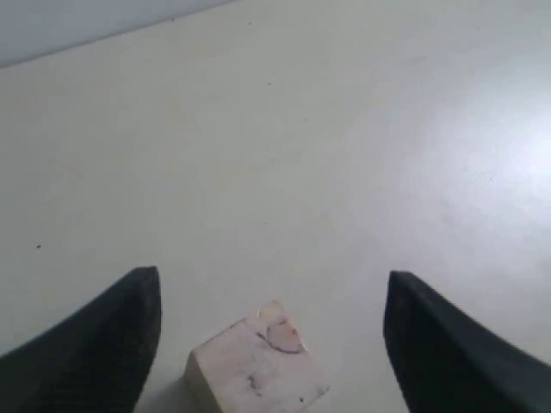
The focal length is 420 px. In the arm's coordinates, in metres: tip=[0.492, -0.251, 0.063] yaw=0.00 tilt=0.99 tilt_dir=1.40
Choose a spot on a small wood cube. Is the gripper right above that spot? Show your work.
Small wood cube: at (257, 370)
Going straight down, the gripper lands at: (249, 341)
Gap right in the picture ≈ 0.003 m
Gap up in the picture ≈ -0.010 m
Picture right, in the arm's axes = (cos(yaw), sin(yaw)) = (cos(0.00), sin(0.00)) = (1.000, 0.000)
Picture up, in the arm's axes = (-sin(yaw), cos(yaw)) = (0.000, 1.000)
Move = gap right · picture right + gap up · picture up = 0.003 · (1.000, 0.000) + (-0.010) · (0.000, 1.000) = (0.003, -0.010) m
New position = tip + move = (0.492, -0.251) + (0.003, -0.010) = (0.495, -0.261) m
Distance to move = √(0.003² + (-0.010)²) = 0.010 m
Lined up (within 0.02 m)? 0.010 < 0.02, so yes
